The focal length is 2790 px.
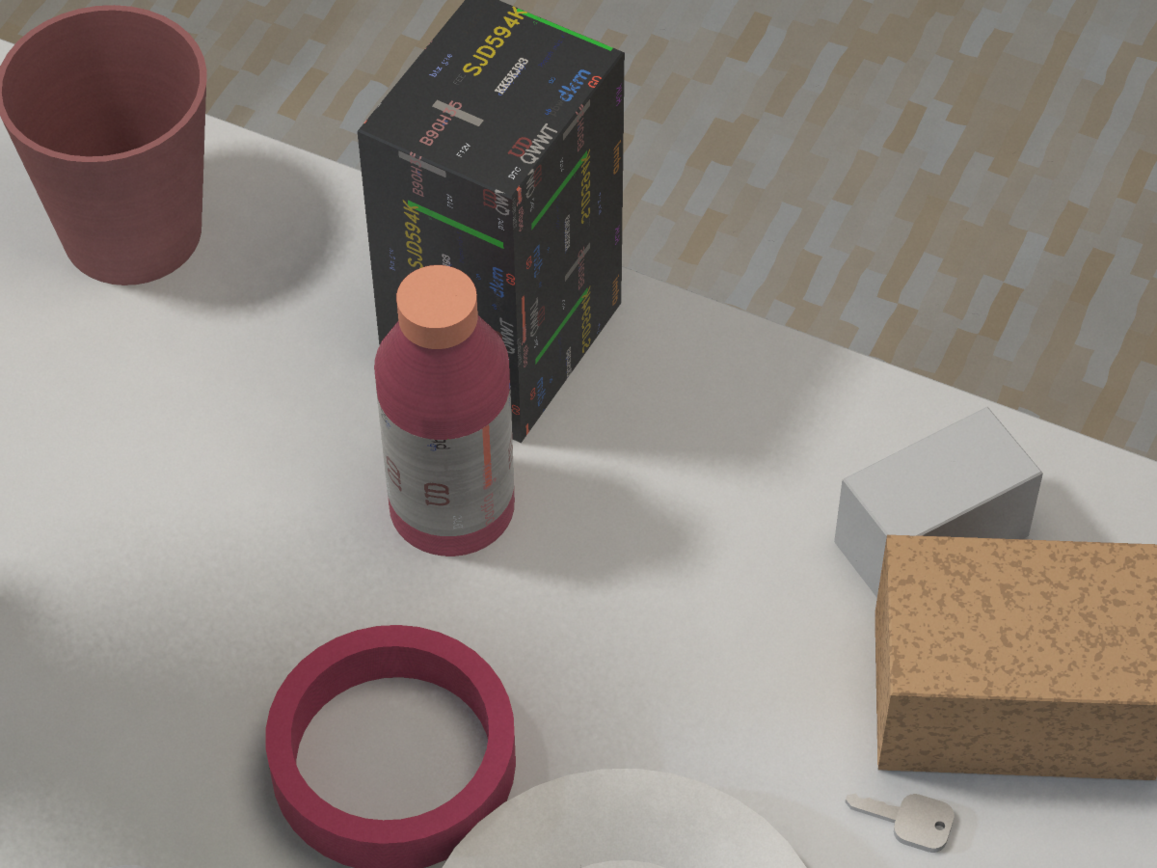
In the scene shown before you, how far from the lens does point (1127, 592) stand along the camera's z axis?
3.488 feet

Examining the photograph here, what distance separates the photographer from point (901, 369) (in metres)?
1.20

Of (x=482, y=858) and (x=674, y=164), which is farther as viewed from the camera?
(x=674, y=164)

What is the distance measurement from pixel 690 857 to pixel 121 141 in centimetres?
42.4

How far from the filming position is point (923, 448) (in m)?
1.12

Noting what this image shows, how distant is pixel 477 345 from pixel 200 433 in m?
0.17

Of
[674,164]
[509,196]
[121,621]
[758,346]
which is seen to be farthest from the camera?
[674,164]

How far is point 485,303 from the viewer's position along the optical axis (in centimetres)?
111.0

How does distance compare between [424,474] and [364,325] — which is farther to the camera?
[364,325]

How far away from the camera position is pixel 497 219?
1.06m

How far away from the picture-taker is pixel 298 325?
3.984 feet

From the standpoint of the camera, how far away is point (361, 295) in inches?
48.18

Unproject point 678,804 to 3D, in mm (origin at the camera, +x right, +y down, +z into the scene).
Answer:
(38, 141, 1064)

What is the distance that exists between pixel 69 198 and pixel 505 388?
220mm

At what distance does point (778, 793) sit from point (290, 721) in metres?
0.19

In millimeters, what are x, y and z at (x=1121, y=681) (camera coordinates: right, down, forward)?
(203, 92, 1041)

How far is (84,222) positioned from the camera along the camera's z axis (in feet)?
3.88
